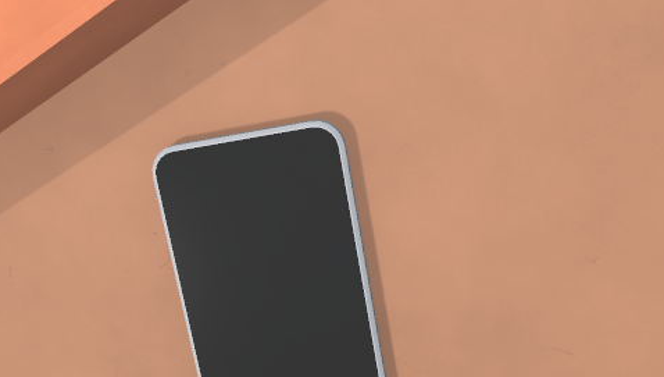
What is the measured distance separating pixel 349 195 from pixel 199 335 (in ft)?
0.279

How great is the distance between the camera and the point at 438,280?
283 millimetres

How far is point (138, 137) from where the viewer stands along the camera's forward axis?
0.285 m

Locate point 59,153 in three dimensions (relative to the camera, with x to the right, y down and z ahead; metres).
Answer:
(-0.113, -0.014, 0.290)

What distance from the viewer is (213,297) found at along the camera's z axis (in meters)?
0.286

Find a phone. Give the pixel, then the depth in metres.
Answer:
(281, 315), 0.284 metres

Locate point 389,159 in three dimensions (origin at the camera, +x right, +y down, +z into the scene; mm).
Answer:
(21, -11, 275)

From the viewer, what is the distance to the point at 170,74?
0.278 metres

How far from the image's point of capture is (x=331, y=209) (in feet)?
0.897

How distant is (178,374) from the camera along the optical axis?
0.305 m

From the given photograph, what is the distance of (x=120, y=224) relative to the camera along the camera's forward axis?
0.293 m

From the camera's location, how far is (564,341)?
0.282 metres
